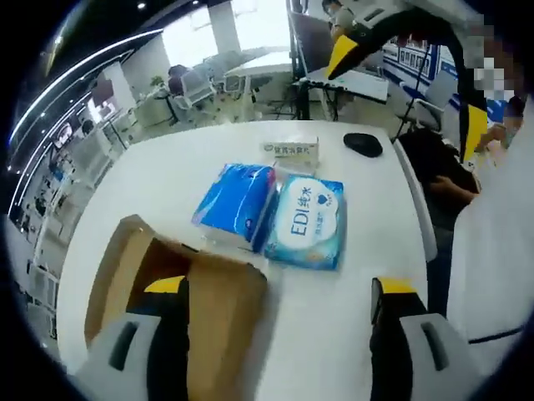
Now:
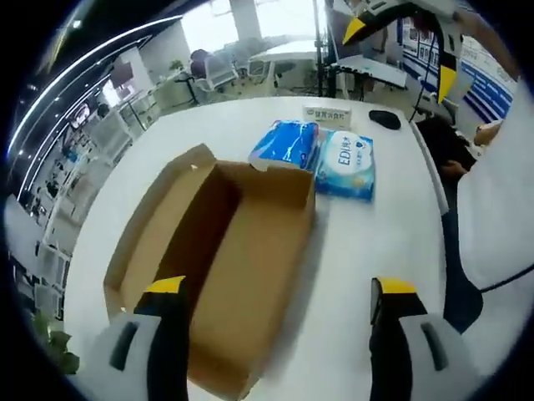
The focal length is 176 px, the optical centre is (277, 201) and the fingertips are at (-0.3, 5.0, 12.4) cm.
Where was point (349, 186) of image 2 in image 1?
[305, 260]
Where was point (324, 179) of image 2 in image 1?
[274, 252]
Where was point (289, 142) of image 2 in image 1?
[235, 201]
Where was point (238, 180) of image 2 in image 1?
[179, 253]
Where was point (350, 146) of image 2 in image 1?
[309, 204]
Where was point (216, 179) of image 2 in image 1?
[158, 251]
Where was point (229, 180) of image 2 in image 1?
[172, 251]
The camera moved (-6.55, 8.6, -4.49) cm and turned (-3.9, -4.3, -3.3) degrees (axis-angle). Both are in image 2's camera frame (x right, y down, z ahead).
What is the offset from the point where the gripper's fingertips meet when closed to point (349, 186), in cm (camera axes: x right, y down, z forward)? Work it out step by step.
In image 1: (305, 260)
Lens distortion: small
With the camera's turn undone = (305, 260) rotated by (3.9, 4.3, 3.3) degrees = (315, 250)
Parallax in y = 250 - 186 = 64 px
Pixels from centre = 250 - 201 = 49 px
Depth = (focal length · move down - pixels from centre · move ahead) / parallax = (176 · 8.6 - 49 · (-4.49)) / 64 = (1513.6 - (-220.01)) / 64 = 1733.61 / 64 = 27.1 cm
Right of the camera ≈ 11.8 cm
Down from the camera ≈ -2.5 cm
From the fingertips = (right, down, depth) - fingertips = (11.8, -2.5, 27.1) - (-0.3, 5.0, 12.4) = (12.1, -7.5, 14.7) cm
Is that point where the fingertips would close? no
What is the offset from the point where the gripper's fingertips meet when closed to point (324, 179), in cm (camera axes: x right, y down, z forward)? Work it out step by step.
In image 1: (274, 252)
Lens distortion: small
With the camera's turn undone = (274, 252) rotated by (3.9, 4.3, 3.3) degrees = (285, 239)
Parallax in y = 239 - 179 = 60 px
Pixels from centre = 239 - 201 = 38 px
Depth = (focal length · move down - pixels from centre · move ahead) / parallax = (176 · 8.6 - 38 · (-4.49)) / 60 = (1513.6 - (-170.62)) / 60 = 1684.22 / 60 = 28.1 cm
Right of the camera ≈ 7.9 cm
Down from the camera ≈ -3.7 cm
From the fingertips = (right, down, depth) - fingertips = (7.9, -3.7, 28.1) - (-0.3, 5.0, 12.4) = (8.2, -8.7, 15.7) cm
Is that point where the fingertips would close? no
